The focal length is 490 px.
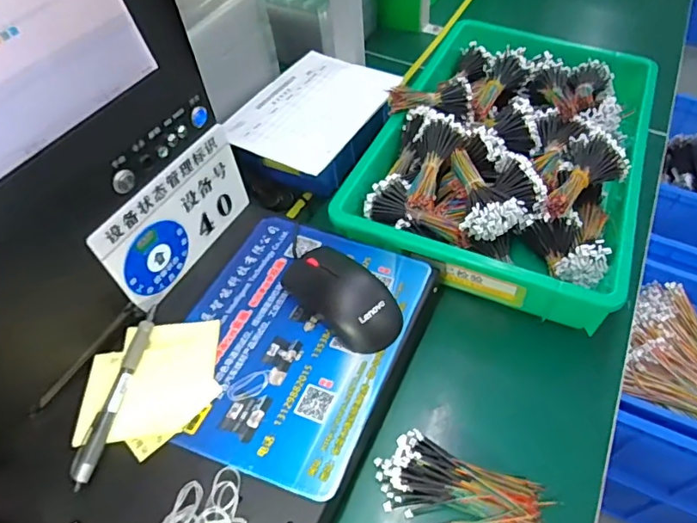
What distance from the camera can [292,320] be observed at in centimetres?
43.6

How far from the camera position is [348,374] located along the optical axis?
1.303 feet

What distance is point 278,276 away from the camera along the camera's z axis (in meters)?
0.46

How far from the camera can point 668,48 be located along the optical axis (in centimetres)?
136.9

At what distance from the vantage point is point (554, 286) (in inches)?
15.93

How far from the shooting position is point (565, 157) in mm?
509

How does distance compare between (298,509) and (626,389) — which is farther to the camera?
(626,389)

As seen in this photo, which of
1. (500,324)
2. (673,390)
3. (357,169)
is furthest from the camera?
(673,390)

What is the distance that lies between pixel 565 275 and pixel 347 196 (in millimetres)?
234

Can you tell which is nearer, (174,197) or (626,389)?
(174,197)

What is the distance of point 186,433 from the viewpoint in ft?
1.27

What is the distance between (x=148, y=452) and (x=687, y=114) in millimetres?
1261

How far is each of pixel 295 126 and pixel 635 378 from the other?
2.145 feet

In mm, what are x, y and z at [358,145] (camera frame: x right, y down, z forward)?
(15, -145, 609)

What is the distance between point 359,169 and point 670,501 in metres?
0.82

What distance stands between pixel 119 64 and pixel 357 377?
0.932ft

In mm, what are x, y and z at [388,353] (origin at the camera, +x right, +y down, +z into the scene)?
(35, 75, 405)

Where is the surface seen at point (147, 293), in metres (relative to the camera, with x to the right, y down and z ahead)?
(-0.166, 0.027, 0.448)

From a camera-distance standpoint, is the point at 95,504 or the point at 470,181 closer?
the point at 95,504

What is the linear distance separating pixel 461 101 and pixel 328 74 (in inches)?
7.43

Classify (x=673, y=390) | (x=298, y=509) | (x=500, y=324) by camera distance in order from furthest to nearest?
(x=673, y=390)
(x=500, y=324)
(x=298, y=509)

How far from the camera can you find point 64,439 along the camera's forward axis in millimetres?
390

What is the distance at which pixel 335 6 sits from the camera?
60.6cm
